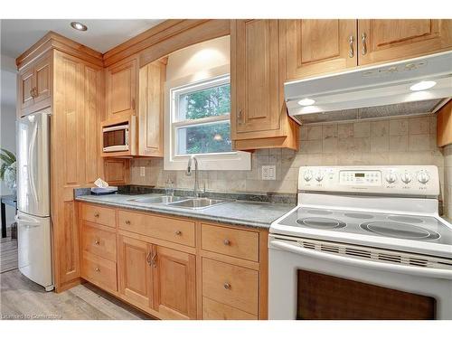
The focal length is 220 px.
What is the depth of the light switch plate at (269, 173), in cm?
173.5
